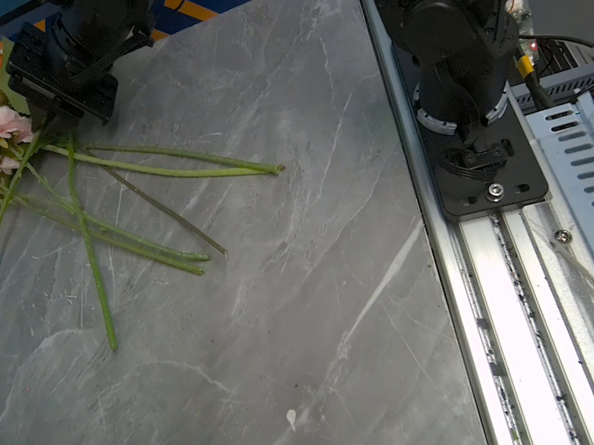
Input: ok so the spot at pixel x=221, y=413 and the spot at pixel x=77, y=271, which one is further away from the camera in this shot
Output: the spot at pixel x=77, y=271
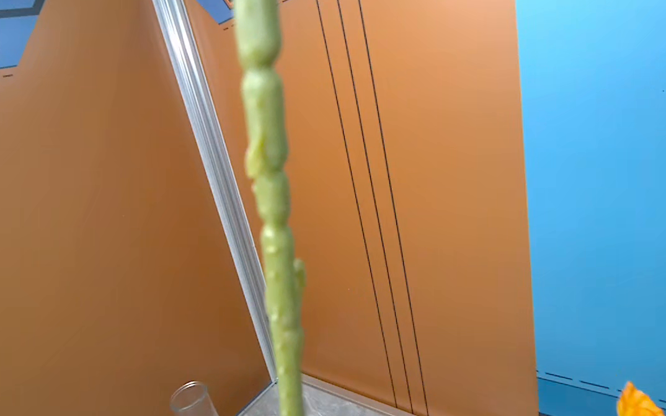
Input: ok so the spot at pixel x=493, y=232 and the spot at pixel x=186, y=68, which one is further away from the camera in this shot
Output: the spot at pixel x=186, y=68
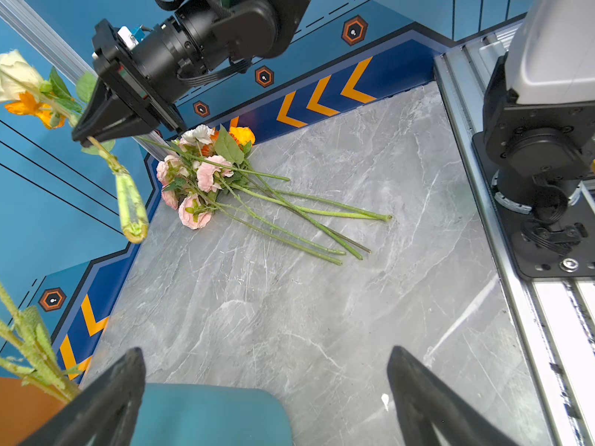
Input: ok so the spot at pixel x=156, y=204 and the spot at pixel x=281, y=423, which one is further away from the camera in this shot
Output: the spot at pixel x=156, y=204
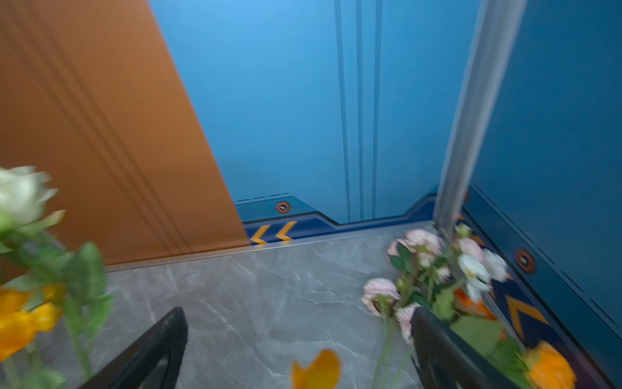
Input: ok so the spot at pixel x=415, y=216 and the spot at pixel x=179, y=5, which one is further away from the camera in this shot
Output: the spot at pixel x=415, y=216
